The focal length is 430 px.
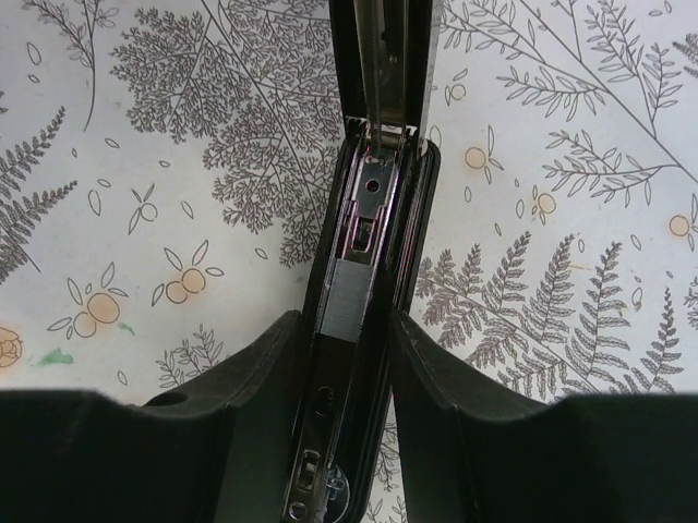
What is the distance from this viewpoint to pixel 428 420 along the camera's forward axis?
76 mm

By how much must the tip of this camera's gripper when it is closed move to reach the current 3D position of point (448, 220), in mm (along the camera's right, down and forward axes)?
(40, -37, 19)

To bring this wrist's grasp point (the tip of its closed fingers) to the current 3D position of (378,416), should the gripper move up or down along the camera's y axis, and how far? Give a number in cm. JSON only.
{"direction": "down", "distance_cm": 3.0}

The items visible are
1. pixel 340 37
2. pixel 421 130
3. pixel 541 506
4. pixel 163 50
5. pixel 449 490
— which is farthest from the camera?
pixel 163 50

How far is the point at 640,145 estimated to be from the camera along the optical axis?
170 mm

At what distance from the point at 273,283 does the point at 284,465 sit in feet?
0.25

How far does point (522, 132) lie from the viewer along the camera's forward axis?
16.8 centimetres

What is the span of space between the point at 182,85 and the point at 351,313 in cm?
10.9

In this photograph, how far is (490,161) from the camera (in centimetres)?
16.8

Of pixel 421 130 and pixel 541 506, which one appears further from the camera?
pixel 421 130

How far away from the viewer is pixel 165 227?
0.17 meters

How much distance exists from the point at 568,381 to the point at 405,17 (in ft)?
0.49

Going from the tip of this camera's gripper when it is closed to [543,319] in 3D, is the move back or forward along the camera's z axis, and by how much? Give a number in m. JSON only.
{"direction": "forward", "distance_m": 0.022}

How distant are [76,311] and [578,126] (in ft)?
0.69

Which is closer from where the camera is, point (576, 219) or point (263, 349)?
point (263, 349)

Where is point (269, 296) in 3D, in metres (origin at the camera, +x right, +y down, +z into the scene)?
(-0.031, 0.012, 0.168)

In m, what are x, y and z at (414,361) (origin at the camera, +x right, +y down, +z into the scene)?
(0.015, 0.022, 0.098)

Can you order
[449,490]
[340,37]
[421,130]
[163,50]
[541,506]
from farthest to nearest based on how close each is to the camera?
[163,50], [421,130], [340,37], [449,490], [541,506]

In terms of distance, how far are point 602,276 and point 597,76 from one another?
7.9 centimetres

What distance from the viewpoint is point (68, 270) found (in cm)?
16.4

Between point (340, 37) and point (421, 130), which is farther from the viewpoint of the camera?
point (421, 130)

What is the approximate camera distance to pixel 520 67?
16.7 cm

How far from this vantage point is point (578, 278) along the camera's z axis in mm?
171

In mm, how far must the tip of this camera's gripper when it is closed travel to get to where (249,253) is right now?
48

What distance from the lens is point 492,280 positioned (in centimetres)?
17.0

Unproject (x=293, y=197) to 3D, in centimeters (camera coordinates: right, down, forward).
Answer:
(-2.1, -2.7, 16.6)

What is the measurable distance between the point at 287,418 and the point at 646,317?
0.498 ft
